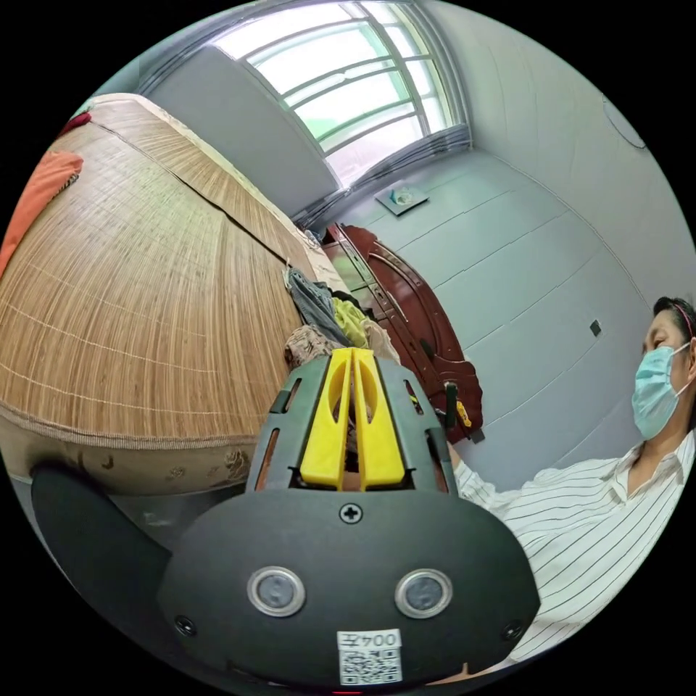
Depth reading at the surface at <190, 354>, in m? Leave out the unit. 0.3
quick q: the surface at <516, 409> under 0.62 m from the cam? no
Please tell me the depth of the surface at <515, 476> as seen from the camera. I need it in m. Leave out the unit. 1.4
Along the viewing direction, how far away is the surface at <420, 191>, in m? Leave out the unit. 2.2
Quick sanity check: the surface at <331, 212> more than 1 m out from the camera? yes
